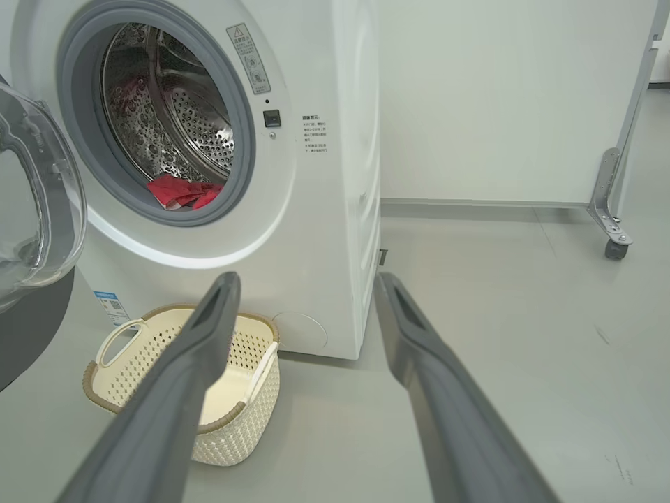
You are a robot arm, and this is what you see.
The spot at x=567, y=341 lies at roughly 74.1 cm from the camera.
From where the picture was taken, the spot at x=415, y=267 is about 99.8 cm away.
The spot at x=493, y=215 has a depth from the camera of 123.4 cm.
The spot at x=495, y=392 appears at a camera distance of 63.9 cm.
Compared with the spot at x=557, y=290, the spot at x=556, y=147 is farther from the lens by 13.3 cm.
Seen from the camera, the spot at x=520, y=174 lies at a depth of 107.2 cm.
